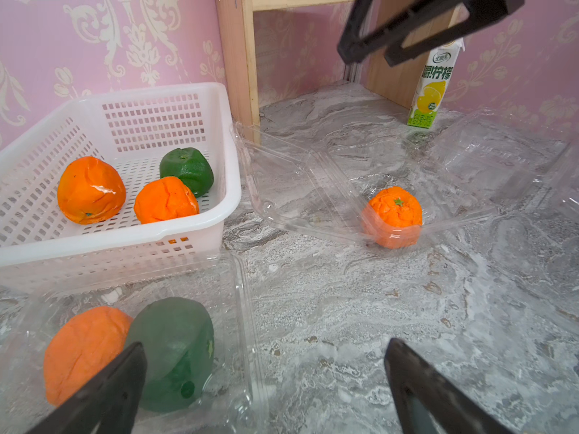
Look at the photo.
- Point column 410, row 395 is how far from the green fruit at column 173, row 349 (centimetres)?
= 14.1
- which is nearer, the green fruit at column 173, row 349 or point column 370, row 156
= green fruit at column 173, row 349
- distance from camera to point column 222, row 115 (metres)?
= 0.318
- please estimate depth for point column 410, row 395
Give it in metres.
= 0.087
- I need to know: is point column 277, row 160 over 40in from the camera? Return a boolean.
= false
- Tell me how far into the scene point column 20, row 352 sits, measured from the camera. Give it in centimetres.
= 20.6
